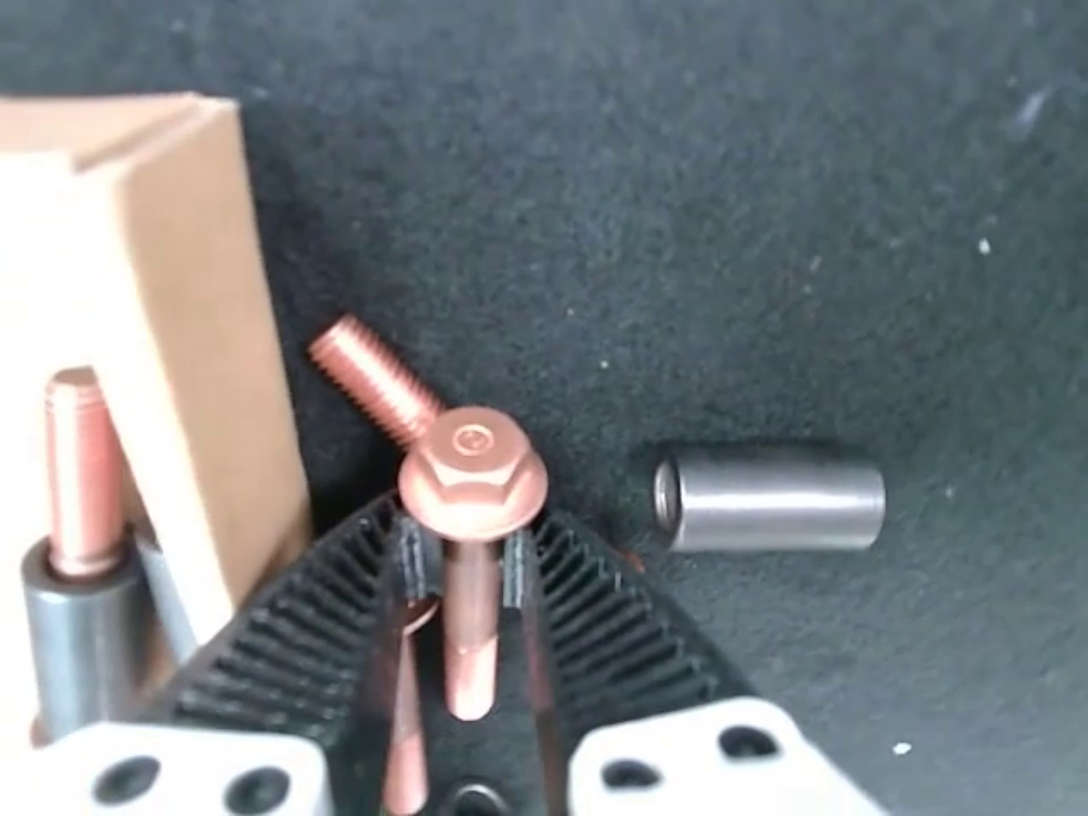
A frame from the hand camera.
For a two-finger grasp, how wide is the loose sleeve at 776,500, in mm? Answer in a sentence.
To grasp the loose sleeve at 776,500, the gripper must open about 17 millimetres.
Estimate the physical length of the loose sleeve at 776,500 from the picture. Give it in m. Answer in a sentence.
The estimated length of the loose sleeve at 776,500 is 0.035 metres.
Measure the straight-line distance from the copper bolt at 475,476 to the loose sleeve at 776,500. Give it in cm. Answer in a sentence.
A straight line from the copper bolt at 475,476 to the loose sleeve at 776,500 would be 4.7 centimetres long.
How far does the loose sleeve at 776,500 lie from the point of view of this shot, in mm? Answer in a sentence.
The estimated depth of the loose sleeve at 776,500 from the camera is 118 millimetres.
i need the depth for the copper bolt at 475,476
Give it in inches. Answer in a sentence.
The distance from the camera to the copper bolt at 475,476 is 4.1 inches.
